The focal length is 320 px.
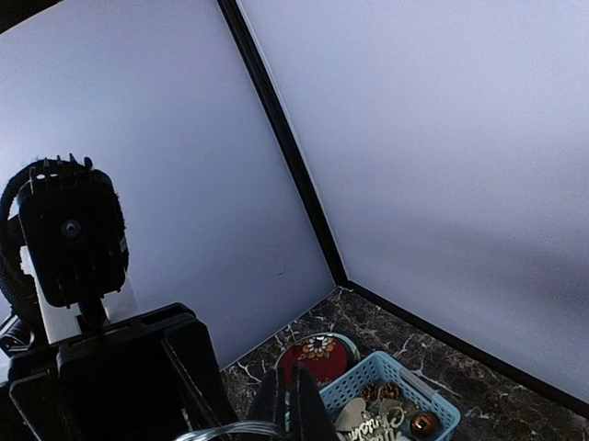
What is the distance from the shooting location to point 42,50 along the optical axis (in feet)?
1.452

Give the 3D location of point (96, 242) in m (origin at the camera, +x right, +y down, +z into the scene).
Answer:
(-0.069, 0.008, 0.100)

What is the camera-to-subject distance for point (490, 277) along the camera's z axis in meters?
0.423

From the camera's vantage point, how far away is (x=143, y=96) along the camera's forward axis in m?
0.574

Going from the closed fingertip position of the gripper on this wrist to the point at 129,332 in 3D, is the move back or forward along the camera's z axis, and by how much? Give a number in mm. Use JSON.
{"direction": "forward", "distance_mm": 29}

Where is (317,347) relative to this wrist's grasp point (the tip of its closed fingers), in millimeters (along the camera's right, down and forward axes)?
(69, 231, 570)

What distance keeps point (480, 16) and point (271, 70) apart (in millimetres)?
488

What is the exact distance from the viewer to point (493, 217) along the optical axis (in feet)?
1.224

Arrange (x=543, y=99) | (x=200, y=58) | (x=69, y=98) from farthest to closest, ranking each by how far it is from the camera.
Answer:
(x=200, y=58), (x=69, y=98), (x=543, y=99)

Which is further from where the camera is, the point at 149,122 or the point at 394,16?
the point at 149,122

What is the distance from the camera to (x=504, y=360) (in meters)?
0.461

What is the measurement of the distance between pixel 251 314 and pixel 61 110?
26.16 inches

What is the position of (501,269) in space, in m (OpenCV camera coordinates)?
(0.326, 0.074, 0.398)

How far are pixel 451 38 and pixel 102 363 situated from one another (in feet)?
1.394

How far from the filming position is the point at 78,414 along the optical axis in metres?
0.094

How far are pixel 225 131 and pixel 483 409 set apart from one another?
0.755 m

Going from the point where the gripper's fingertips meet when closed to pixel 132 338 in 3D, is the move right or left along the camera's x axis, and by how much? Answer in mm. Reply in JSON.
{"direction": "left", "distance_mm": 64}

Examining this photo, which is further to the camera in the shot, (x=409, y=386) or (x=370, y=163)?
(x=370, y=163)

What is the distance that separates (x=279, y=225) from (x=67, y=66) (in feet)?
2.028

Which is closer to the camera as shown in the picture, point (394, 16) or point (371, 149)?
point (394, 16)

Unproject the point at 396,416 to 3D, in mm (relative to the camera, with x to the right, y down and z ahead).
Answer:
(185, 329, 437)

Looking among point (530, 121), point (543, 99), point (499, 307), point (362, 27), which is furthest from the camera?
point (499, 307)

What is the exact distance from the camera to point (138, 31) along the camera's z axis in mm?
534

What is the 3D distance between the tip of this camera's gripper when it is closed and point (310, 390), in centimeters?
1.9

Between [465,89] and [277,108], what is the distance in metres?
0.458

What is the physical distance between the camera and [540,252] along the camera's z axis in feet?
1.061

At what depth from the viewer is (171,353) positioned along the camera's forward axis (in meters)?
0.116
